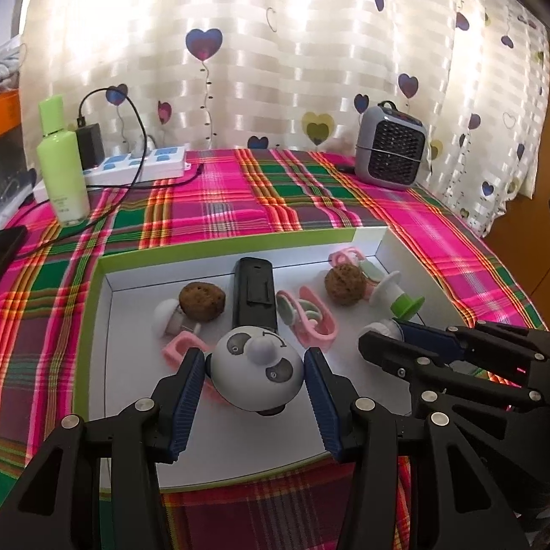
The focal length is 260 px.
closest between the pale green bottle near (57, 149) and the white egg-shaped panda toy near (254, 369): The white egg-shaped panda toy
width of the white egg-shaped panda toy near (254, 369): 43 mm
